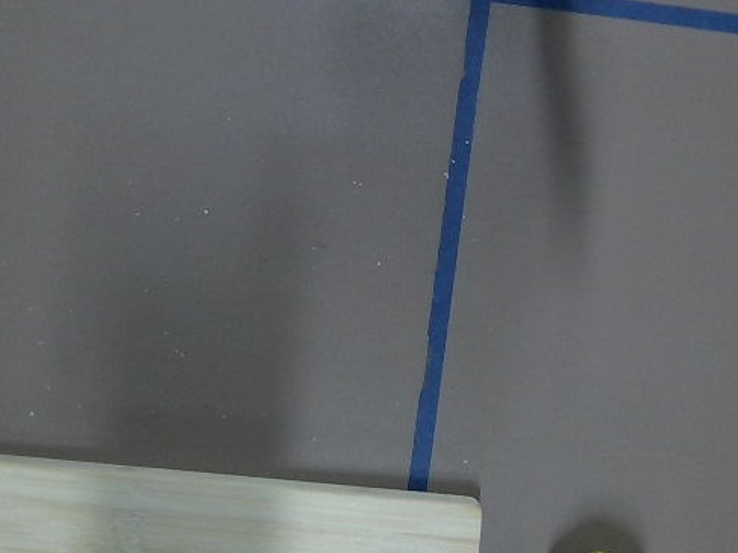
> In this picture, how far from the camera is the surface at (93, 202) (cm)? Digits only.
35.7
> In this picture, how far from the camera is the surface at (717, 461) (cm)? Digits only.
35.2
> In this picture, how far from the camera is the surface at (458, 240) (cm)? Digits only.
35.5
